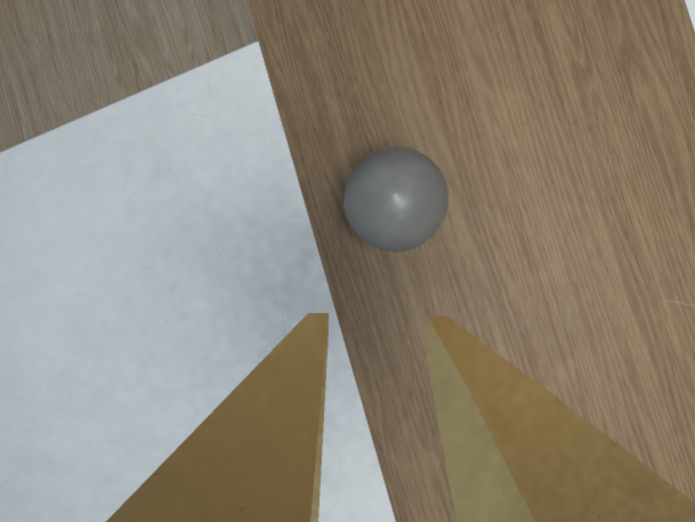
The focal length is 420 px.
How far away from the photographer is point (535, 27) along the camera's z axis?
0.289m

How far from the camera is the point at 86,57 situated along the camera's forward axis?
41.40 inches

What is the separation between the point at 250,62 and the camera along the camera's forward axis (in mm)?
323

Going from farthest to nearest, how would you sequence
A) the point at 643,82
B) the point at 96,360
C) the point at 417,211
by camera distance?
the point at 96,360 → the point at 643,82 → the point at 417,211

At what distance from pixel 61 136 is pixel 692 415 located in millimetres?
511

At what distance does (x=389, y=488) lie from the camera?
0.305 metres

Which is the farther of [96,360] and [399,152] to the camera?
[96,360]

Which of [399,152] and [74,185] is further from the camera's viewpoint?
[74,185]

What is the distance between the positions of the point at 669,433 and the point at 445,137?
24.7cm

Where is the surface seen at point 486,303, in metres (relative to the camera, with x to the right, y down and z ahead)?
(0.098, 0.030, 0.294)

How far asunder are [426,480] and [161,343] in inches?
8.92

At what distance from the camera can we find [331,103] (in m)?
0.312

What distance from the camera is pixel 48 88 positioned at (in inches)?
42.08

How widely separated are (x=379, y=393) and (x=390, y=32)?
0.262m

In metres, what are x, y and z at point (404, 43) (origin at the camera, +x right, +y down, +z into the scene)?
(0.041, -0.156, 0.303)

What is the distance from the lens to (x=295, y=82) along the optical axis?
317mm

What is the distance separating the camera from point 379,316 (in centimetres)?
30.6

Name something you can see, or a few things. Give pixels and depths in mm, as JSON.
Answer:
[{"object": "ball", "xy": [396, 199], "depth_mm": 238}]
